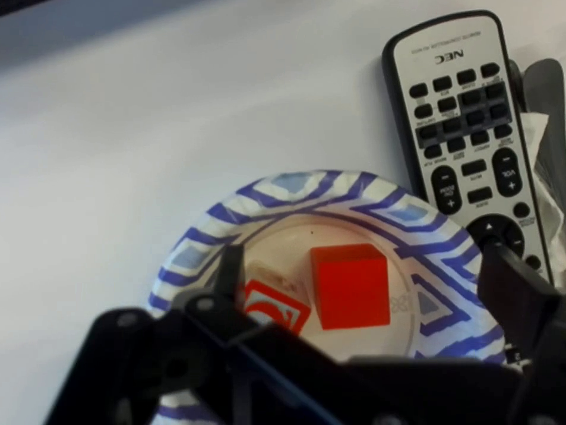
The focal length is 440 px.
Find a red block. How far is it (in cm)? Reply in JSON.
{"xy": [350, 278], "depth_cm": 19.1}
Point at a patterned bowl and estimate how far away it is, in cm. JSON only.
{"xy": [387, 217], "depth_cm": 18.4}
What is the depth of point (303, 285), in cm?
20.8
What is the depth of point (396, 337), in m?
0.215
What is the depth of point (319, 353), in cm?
8.9
